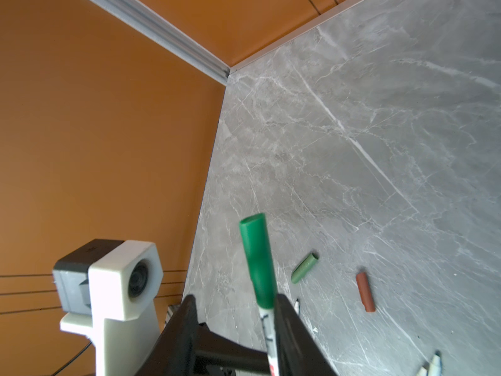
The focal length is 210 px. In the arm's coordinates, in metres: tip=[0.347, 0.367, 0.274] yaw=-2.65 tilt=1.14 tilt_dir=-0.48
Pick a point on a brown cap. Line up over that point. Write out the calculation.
Brown cap: at (360, 278)
Spot straight below the gripper: (255, 302)
Error right in the picture ≈ -0.041 m, ignoring height (the point only appears right of the landing spot because of the viewpoint)
Error up in the picture ≈ 0.007 m
Picture right, in the arm's axes = (cos(yaw), sin(yaw)) = (cos(-2.65), sin(-2.65)) = (-0.882, -0.472)
Picture up, in the arm's axes = (-sin(yaw), cos(yaw)) = (0.472, -0.882)
Move = error right * picture right + error up * picture up = -0.041 * (-0.882, -0.472) + 0.007 * (0.472, -0.882) = (0.039, 0.013) m
Target = tip + move = (0.347, 0.367) + (0.039, 0.013) = (0.386, 0.380) m
Length of the move = sqrt(0.039^2 + 0.013^2) = 0.041 m
Lined up already (within 0.02 m)? 0.041 >= 0.02, so no
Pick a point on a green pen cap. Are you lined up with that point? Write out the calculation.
Green pen cap: at (253, 225)
Spot straight below the gripper: (255, 302)
Error right in the picture ≈ 0.017 m
Error up in the picture ≈ 0.030 m
Picture right, in the arm's axes = (cos(yaw), sin(yaw)) = (cos(-2.65), sin(-2.65)) = (-0.882, -0.472)
Picture up, in the arm's axes = (-sin(yaw), cos(yaw)) = (0.472, -0.882)
Move = error right * picture right + error up * picture up = 0.017 * (-0.882, -0.472) + 0.030 * (0.472, -0.882) = (-0.001, -0.034) m
Target = tip + move = (0.347, 0.367) + (-0.001, -0.034) = (0.346, 0.333) m
Length of the move = sqrt((-0.001)^2 + (-0.034)^2) = 0.034 m
Lined up (within 0.02 m)? 0.034 >= 0.02, so no
